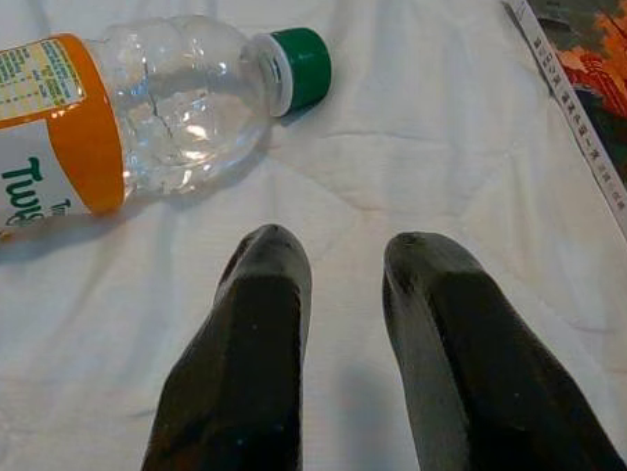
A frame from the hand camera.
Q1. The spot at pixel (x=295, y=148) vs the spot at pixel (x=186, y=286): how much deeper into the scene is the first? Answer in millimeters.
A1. 29 mm

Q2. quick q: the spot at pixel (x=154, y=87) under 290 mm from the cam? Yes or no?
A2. yes

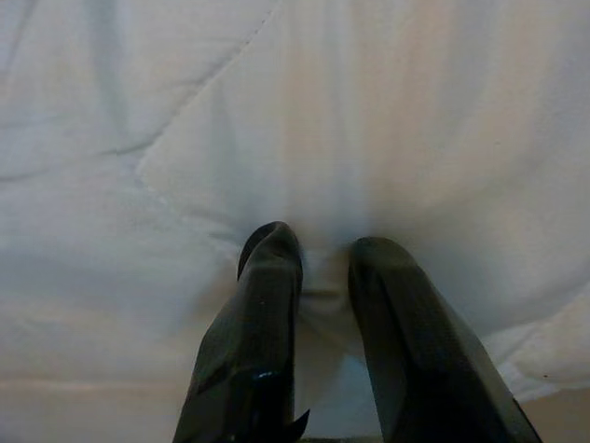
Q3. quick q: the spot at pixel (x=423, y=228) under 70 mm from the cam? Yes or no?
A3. no

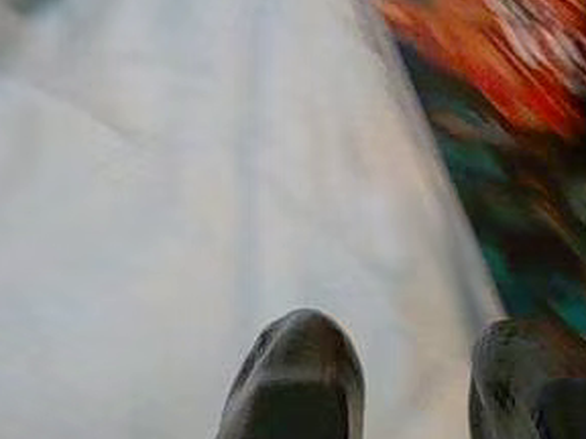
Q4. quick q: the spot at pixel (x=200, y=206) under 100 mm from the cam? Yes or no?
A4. no

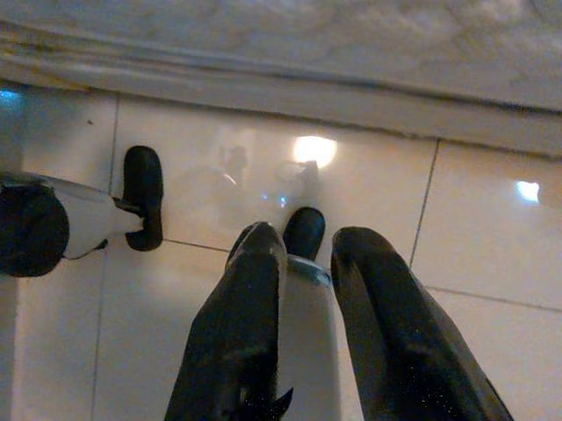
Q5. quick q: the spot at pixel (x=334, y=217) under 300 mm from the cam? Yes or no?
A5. no

